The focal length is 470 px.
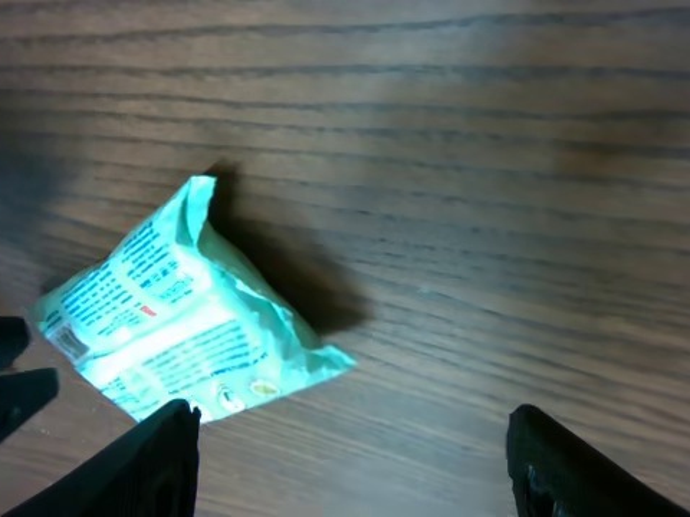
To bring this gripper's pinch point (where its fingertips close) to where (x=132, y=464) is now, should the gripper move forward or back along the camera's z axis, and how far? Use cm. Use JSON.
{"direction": "back", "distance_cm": 2.4}

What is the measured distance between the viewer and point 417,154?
0.127 metres

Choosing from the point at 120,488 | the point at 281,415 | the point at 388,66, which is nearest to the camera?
the point at 120,488

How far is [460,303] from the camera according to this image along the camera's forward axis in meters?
0.147

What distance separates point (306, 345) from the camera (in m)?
0.151

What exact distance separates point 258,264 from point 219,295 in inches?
0.99

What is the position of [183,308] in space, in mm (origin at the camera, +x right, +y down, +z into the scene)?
(-51, 16, 150)

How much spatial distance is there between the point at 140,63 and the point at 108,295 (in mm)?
76

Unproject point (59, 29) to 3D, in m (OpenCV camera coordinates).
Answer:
(-0.085, -0.069, 0.142)

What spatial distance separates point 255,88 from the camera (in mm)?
132

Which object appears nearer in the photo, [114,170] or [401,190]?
[401,190]

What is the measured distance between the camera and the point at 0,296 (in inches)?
8.78

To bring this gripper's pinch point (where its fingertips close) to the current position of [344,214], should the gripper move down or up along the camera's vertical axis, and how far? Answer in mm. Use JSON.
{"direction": "up", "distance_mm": 48}

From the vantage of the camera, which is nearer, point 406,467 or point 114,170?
point 114,170

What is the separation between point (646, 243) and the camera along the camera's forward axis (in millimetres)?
120

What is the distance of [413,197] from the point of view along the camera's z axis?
134mm

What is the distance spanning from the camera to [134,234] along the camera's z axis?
0.148 m

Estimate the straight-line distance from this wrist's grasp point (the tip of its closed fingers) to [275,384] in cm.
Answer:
6.7

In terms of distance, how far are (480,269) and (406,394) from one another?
2.46 inches

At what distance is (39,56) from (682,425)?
237 millimetres

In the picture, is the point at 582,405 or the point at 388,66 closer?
the point at 388,66

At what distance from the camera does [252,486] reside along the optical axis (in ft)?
0.791

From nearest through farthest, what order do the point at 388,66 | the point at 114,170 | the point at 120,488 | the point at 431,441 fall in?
1. the point at 120,488
2. the point at 388,66
3. the point at 114,170
4. the point at 431,441

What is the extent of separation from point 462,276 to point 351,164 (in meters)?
0.048

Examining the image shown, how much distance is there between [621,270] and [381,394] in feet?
0.314

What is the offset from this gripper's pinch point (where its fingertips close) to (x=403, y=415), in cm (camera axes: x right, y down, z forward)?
(1.9, 2.7, 8.7)

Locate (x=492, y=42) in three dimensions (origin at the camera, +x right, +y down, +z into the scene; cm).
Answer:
(3.5, -5.1, 10.8)
